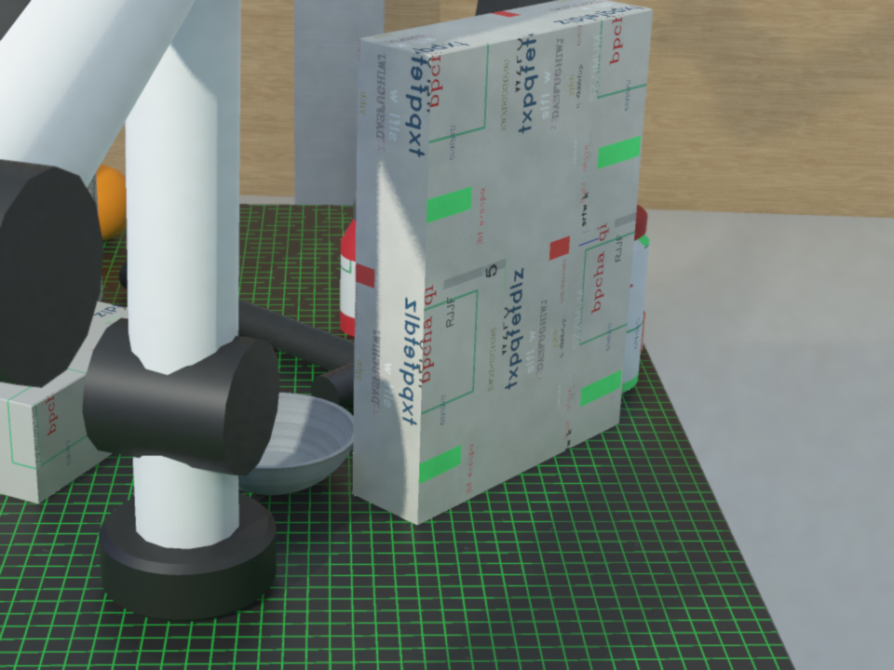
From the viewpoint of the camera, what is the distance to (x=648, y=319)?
3.087 meters

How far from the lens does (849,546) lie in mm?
2301

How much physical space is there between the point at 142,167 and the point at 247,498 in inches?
8.38

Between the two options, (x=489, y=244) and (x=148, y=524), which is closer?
(x=148, y=524)

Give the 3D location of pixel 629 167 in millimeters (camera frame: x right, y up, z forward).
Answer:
(114, 105, 1003)

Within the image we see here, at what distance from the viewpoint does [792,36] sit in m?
3.567

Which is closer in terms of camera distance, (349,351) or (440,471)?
(440,471)

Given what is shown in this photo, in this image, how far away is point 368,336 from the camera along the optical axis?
36.56 inches

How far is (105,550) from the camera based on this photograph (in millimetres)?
845

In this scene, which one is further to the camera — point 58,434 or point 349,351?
point 349,351

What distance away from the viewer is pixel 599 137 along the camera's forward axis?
97.0 centimetres

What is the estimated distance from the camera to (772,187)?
3.701 meters

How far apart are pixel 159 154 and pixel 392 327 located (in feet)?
0.644

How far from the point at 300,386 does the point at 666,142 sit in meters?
2.656

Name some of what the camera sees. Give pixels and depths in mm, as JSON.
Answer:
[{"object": "box", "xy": [493, 245], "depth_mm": 922}]

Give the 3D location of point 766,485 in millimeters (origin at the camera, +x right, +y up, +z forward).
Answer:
(491, -231, 2468)

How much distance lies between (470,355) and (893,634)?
1343 mm

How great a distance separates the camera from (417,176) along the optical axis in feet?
2.845
